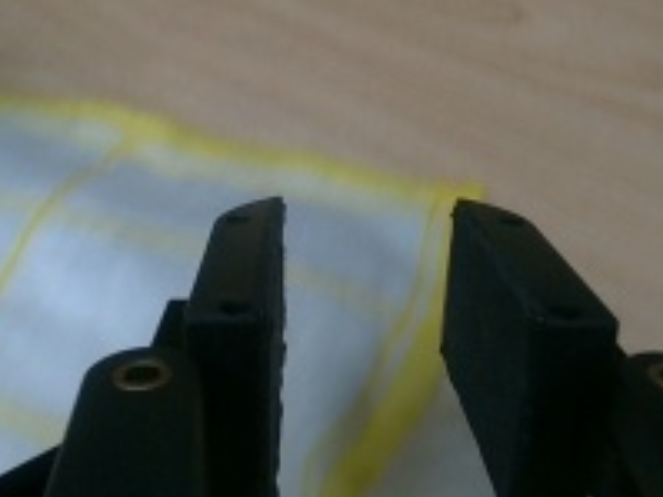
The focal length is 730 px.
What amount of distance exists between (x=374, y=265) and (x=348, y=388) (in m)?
0.031

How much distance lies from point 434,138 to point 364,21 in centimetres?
4.6

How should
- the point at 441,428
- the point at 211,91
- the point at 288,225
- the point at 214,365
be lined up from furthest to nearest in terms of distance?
the point at 211,91 → the point at 288,225 → the point at 441,428 → the point at 214,365

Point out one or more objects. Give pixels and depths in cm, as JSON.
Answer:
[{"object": "yellow hem", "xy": [381, 421], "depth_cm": 15.5}]

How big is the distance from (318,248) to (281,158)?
0.028 metres

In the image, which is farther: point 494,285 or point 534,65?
point 534,65

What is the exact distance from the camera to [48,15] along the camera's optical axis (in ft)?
0.704

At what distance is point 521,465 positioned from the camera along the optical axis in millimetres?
81

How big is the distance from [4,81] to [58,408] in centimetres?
10.1

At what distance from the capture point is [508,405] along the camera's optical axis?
0.082 metres

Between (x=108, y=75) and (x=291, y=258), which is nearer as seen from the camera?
(x=291, y=258)

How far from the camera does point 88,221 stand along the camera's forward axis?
0.178m

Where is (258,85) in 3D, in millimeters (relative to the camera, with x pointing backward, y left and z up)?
(-200, 21, 46)

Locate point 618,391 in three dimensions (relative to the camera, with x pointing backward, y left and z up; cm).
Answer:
(-7.3, -2.8, -1.4)

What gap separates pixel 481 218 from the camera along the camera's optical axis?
0.099 m

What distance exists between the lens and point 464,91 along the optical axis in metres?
0.199

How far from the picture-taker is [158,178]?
0.605ft

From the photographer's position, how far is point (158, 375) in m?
0.072
